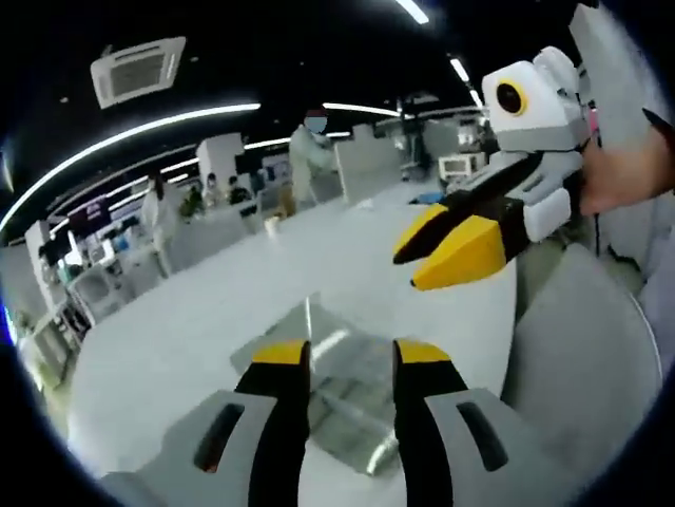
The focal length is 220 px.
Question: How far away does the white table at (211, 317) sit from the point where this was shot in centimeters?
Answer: ~48.2 centimetres

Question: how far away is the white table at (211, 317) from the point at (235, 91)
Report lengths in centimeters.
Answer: ~404.0 centimetres

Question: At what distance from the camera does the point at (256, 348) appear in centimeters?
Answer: ~26.9 centimetres

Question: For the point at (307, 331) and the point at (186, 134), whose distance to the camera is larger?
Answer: the point at (186, 134)

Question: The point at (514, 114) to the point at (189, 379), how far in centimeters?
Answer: ~56.1 centimetres

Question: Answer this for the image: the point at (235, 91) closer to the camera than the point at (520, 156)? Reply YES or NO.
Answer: NO

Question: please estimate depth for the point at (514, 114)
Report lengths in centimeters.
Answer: ~10.1 centimetres

